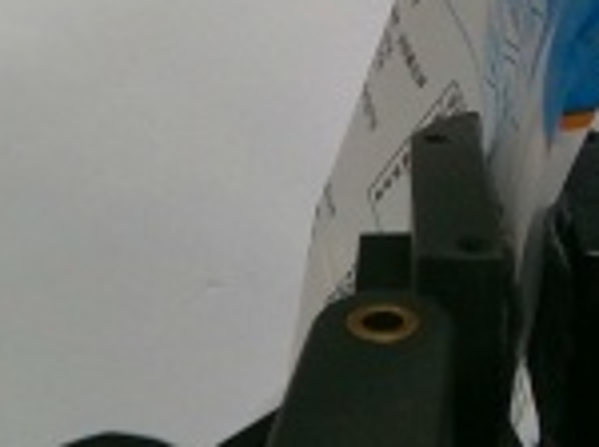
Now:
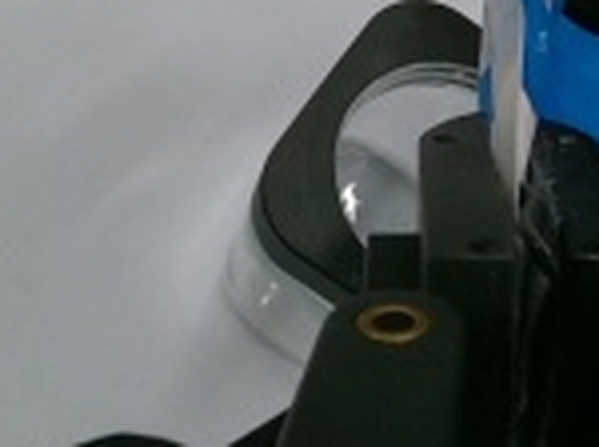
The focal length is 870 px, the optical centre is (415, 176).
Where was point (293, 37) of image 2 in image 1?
out of view
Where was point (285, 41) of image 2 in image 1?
out of view
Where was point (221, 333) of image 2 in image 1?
out of view
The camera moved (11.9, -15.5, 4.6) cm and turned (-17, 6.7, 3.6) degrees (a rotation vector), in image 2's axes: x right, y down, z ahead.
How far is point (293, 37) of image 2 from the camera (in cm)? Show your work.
Same point in image 1: out of view, so can't triangulate
Depth by eye ≈ 28.5 cm
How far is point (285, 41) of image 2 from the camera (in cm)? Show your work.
Same point in image 1: out of view, so can't triangulate
Depth by eye ≈ 28.4 cm
